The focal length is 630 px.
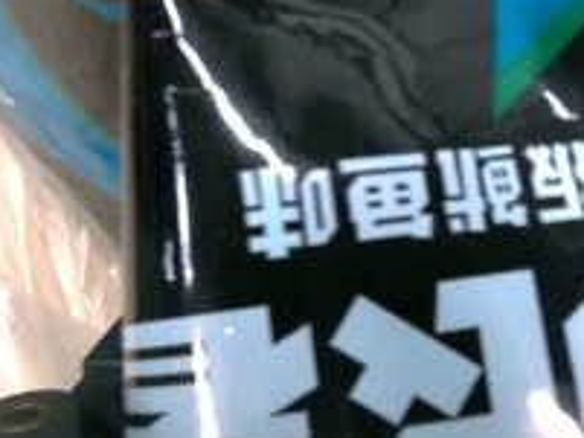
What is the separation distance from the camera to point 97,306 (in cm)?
15.2

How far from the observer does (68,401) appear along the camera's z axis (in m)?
0.076

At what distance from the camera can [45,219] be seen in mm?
157

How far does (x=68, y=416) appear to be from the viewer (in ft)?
0.241

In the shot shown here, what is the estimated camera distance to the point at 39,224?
157 millimetres

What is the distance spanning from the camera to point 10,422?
7.4 cm

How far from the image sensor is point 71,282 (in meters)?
0.154

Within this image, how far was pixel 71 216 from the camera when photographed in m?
0.155

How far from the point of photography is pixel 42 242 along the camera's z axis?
156 millimetres
